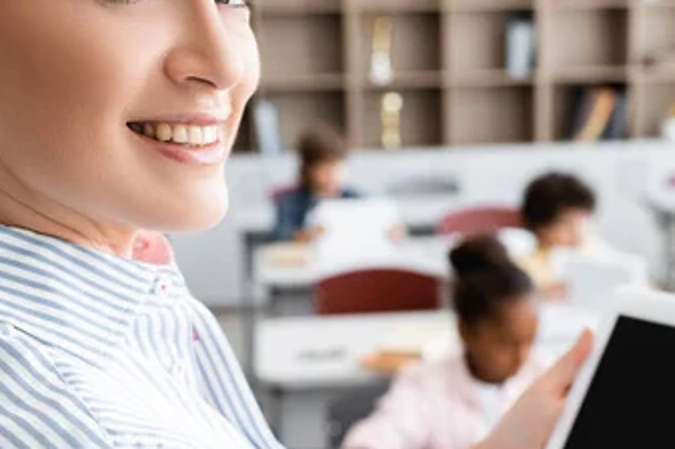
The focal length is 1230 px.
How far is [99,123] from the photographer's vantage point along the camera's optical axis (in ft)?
2.29

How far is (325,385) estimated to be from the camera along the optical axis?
128 inches

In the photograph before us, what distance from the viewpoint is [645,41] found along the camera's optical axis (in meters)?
7.14

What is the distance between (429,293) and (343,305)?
28cm

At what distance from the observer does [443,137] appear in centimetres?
702

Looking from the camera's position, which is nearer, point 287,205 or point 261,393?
point 261,393

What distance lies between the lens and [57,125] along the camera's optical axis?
70 cm

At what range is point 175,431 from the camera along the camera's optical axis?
0.66 m

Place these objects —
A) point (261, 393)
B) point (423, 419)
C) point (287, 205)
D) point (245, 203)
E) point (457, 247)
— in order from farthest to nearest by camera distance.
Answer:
point (245, 203)
point (287, 205)
point (261, 393)
point (457, 247)
point (423, 419)

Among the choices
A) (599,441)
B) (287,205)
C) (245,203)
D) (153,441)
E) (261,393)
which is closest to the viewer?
(153,441)

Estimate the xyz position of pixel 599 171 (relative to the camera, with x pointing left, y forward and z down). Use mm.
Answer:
(-1482, 6899, -301)

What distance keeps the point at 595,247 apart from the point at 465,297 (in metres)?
2.16

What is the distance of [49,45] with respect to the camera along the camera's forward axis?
69cm

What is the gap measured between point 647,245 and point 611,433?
6158 millimetres

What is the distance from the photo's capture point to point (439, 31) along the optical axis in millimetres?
7009

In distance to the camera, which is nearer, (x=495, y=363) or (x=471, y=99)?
(x=495, y=363)

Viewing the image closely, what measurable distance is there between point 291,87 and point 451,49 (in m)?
0.94

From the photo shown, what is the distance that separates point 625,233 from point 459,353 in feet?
15.0

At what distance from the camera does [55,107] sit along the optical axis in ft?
2.27

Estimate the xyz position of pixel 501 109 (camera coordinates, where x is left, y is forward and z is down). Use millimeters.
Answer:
(-957, 7161, -672)

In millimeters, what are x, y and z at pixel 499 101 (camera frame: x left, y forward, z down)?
(-943, 7147, -717)

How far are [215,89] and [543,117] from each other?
635cm

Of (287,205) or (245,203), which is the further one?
(245,203)
